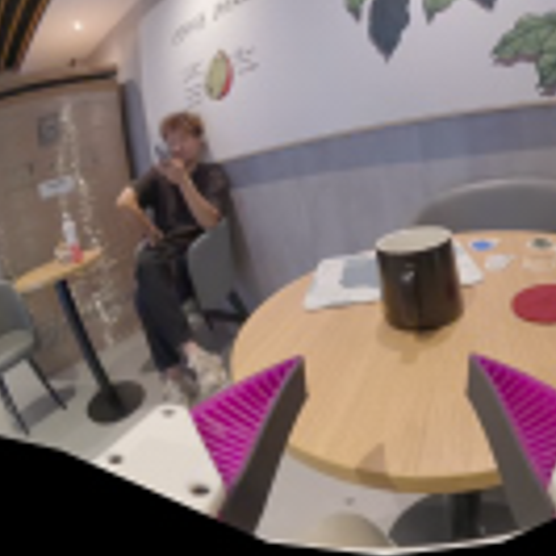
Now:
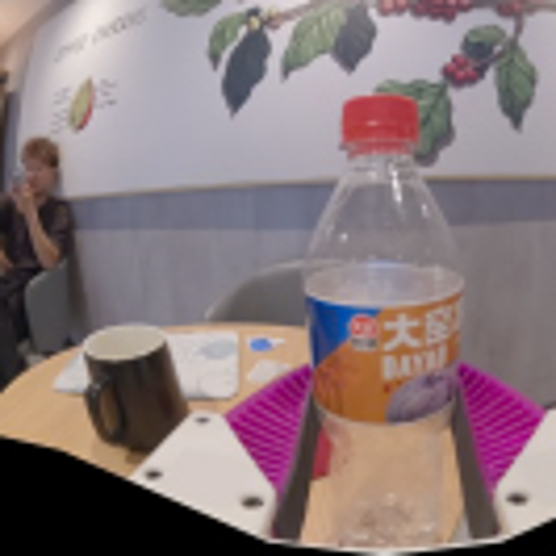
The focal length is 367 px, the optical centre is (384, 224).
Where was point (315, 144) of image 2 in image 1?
[469, 77]
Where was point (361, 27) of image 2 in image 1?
out of view
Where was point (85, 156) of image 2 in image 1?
[233, 120]
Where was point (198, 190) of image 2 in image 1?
[362, 131]
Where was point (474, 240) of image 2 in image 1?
out of view
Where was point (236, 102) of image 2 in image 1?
[387, 48]
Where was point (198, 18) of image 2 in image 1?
out of view
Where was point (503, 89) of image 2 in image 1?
out of view
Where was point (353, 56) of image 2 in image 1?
out of view
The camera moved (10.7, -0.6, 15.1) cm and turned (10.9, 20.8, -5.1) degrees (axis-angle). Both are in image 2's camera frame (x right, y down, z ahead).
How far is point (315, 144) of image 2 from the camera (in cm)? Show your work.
Same point in image 1: (469, 77)
Lens distortion: too large to triangulate
Depth ~ 124.5 cm
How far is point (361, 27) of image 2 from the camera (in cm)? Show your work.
Same point in image 1: out of view, so can't triangulate
Depth ~ 117.9 cm
